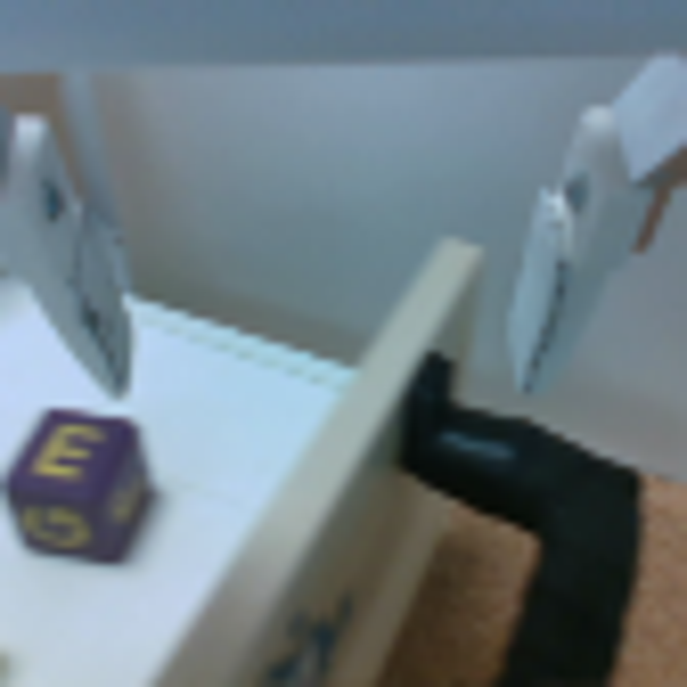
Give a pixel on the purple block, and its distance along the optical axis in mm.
<69, 486>, 267 mm
